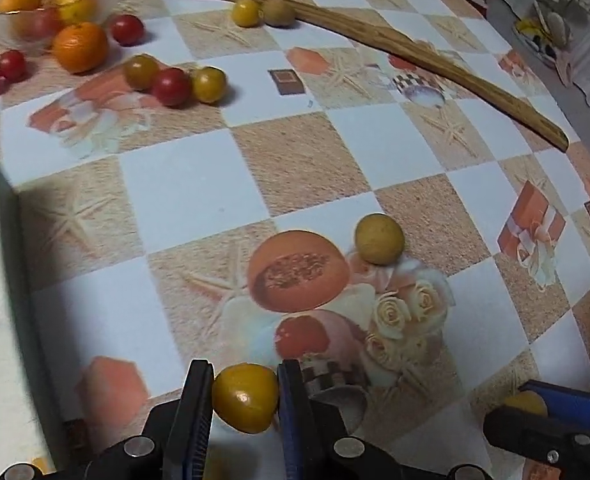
Tell me the distance between the camera and the long curved wooden stick at pixel [370, 32]. Give it in mm. around 297 mm
Determine whether the small yellow tomato at pixel [242, 390] or the white tray at pixel [12, 243] is closer to the camera. the small yellow tomato
Which is the far one, the orange at pixel [80, 48] or the surface at [224, 477]? the orange at pixel [80, 48]
140 mm — is the surface at [560, 251] closer than that to the camera? nope
Which is at a greater distance from the camera, the surface at [450, 114] or the surface at [225, 322]? the surface at [450, 114]
How far are the surface at [74, 362] and the surface at [571, 251] from each other? Give it in mm. around 353 mm
If you measured straight from the white tray at pixel [12, 243] to the orange at pixel [80, 48] with a ruler, what would you get? Give it in mm. around 131 mm
